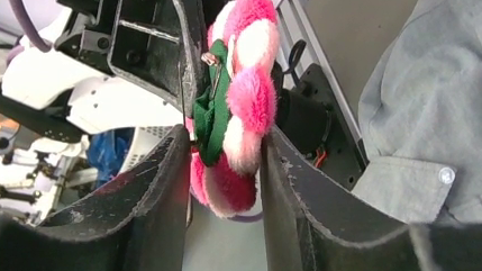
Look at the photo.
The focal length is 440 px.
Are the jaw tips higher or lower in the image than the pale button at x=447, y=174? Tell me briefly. The jaw tips are higher in the image.
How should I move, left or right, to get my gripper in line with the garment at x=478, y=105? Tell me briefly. In the photo, the garment at x=478, y=105 is found to the right of the gripper.
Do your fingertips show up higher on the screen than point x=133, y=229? Yes.
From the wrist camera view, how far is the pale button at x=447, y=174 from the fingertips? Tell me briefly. The pale button at x=447, y=174 sits 0.238 m from the gripper's fingertips.
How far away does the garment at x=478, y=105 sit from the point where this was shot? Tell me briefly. The range from the camera to the garment at x=478, y=105 is 0.324 m.
